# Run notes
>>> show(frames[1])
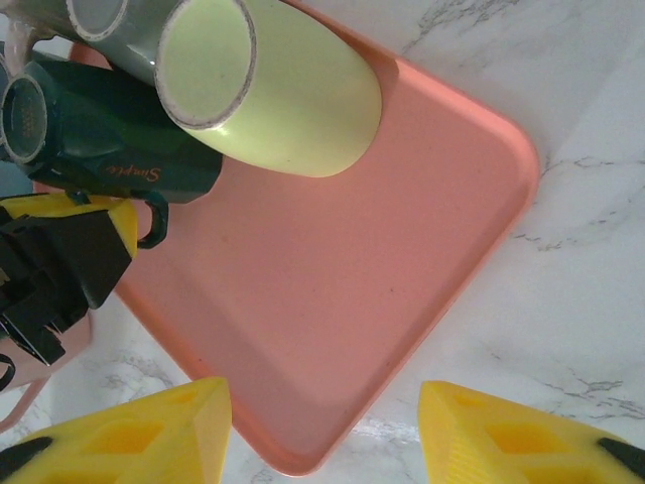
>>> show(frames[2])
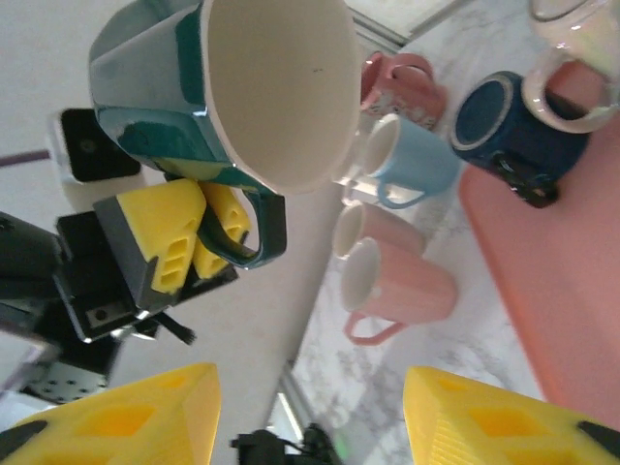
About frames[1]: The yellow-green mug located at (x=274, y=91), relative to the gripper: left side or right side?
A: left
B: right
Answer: A
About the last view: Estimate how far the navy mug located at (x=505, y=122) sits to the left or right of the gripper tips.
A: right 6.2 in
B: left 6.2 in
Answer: A
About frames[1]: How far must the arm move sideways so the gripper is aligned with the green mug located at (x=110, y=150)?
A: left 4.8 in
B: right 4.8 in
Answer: A
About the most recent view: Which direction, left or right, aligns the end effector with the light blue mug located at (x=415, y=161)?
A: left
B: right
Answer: B
